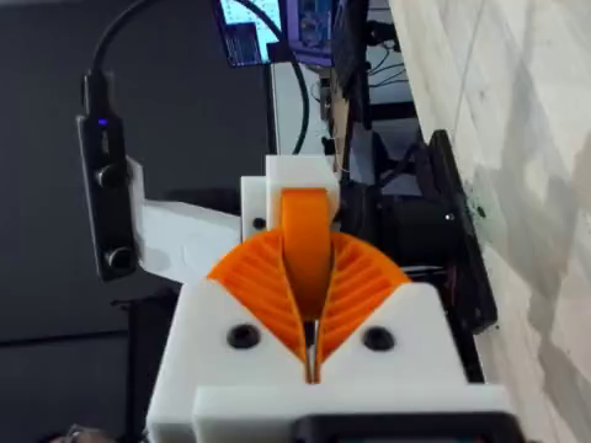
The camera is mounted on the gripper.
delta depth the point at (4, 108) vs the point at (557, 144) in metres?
~2.50 metres
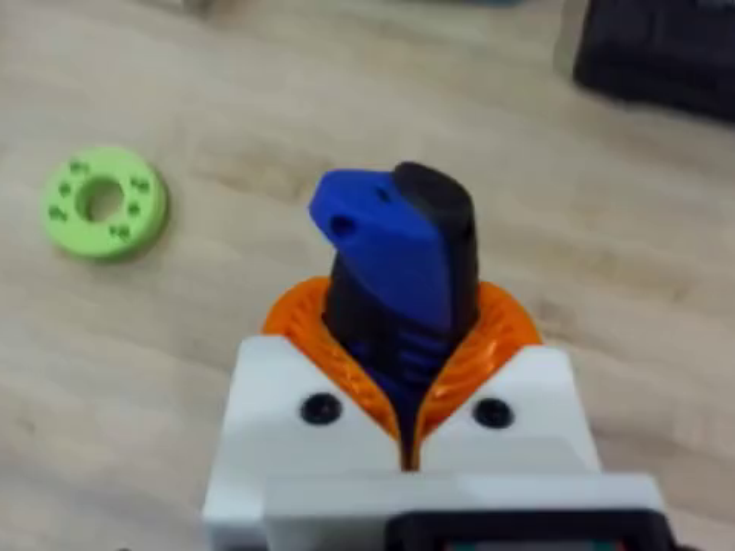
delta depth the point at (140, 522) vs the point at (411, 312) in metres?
~0.23 metres
